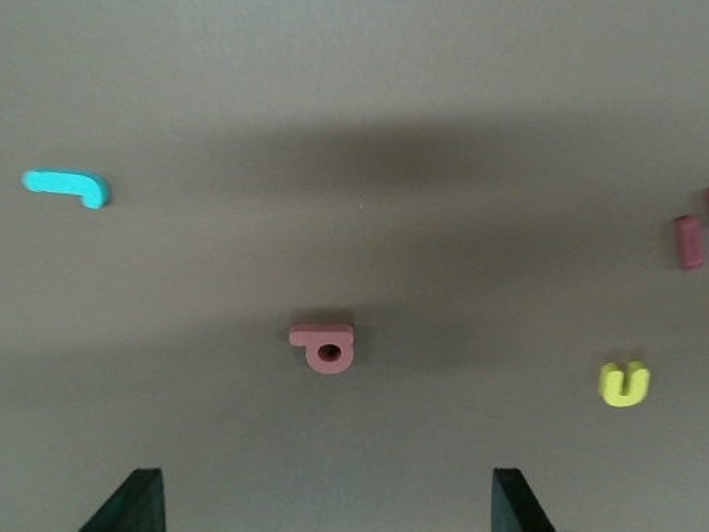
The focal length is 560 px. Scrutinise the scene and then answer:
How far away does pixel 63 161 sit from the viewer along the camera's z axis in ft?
0.812

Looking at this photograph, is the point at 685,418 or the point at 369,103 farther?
the point at 685,418

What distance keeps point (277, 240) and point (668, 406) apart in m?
0.237

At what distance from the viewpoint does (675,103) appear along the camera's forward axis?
9.83 inches

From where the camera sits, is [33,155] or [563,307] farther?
[563,307]

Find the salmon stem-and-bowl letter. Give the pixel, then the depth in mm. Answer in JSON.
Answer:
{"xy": [323, 347], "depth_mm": 287}

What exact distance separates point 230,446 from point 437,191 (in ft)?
0.583

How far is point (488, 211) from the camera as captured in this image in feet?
0.866

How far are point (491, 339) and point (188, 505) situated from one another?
0.197 meters

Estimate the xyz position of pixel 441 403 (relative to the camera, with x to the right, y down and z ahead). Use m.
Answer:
(0.047, 0.075, 0.302)

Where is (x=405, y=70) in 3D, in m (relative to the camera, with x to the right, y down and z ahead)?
(0.022, -0.084, 0.240)

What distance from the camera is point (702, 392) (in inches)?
12.07

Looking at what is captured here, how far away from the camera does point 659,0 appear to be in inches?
9.21

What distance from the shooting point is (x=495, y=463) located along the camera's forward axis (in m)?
0.318

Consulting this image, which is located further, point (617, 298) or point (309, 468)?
point (309, 468)

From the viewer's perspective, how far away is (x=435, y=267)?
0.273 metres

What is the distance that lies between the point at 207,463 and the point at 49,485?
0.292ft

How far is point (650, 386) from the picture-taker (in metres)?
0.304
